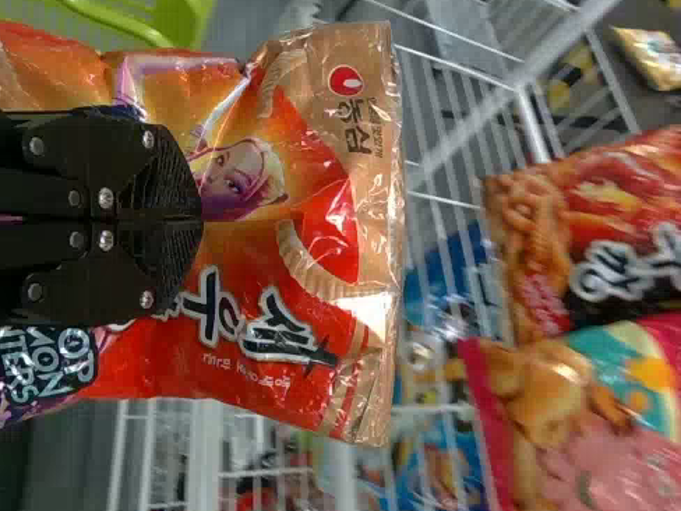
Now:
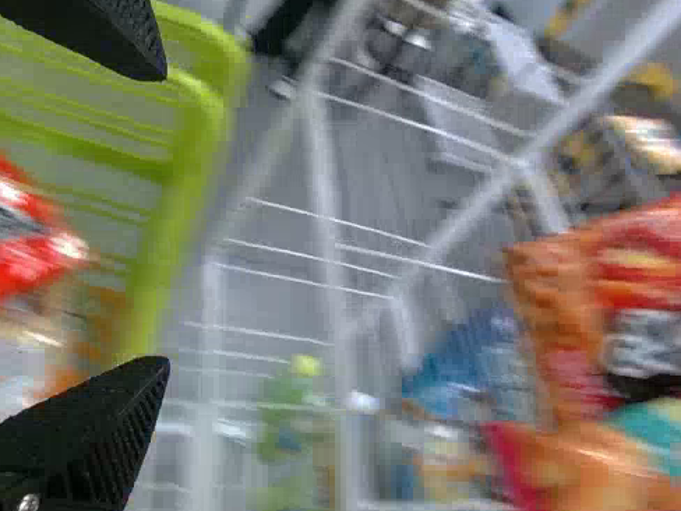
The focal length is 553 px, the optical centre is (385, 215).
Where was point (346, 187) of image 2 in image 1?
hidden
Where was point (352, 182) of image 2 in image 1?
hidden
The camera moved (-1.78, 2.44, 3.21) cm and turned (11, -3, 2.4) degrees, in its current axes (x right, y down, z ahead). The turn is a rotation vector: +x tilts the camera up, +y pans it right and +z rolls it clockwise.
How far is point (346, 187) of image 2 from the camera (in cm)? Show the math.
Same point in image 1: hidden, so can't triangulate
Depth ≈ 193.0 cm
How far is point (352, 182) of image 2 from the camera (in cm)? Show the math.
Same point in image 1: hidden, so can't triangulate
Depth ≈ 195.6 cm
